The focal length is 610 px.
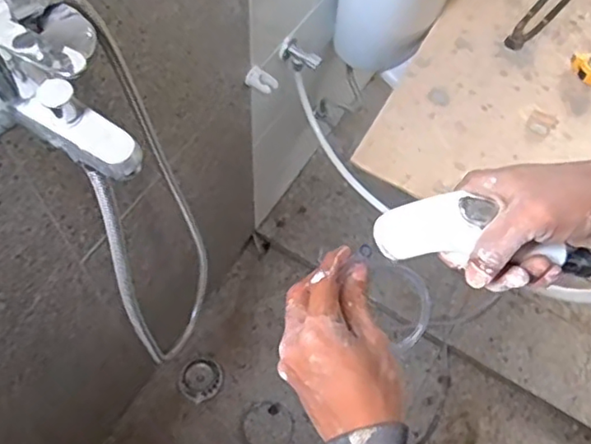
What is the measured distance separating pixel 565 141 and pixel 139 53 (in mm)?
783

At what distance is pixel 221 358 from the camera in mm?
1374

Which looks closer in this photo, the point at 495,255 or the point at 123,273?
the point at 495,255

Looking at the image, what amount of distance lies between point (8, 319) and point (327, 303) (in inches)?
20.53

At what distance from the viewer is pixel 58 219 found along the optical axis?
73.8 centimetres

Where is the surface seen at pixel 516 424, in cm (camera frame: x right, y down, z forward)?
(48.7, 44.6, 133.0)

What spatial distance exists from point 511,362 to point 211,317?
689 mm

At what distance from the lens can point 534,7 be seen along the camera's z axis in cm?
125.5

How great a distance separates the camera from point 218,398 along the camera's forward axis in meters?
1.339

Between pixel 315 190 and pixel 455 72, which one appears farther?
pixel 315 190

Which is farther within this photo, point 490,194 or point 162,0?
point 162,0

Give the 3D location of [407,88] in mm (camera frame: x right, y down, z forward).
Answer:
(208, -249, 1121)

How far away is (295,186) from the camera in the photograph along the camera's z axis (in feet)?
5.083

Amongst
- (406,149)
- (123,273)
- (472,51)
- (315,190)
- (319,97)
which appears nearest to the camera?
(123,273)

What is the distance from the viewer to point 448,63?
46.09 inches

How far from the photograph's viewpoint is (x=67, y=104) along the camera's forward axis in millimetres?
436

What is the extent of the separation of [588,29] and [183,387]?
1.159 m

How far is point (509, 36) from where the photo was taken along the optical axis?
47.56 inches

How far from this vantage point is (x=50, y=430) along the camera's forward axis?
1.052 meters

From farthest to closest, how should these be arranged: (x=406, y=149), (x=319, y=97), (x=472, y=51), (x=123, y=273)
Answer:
(x=319, y=97), (x=472, y=51), (x=406, y=149), (x=123, y=273)

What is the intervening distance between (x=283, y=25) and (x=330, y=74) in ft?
0.558

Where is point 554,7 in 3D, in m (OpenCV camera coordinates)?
(0.560, -0.463, 1.275)
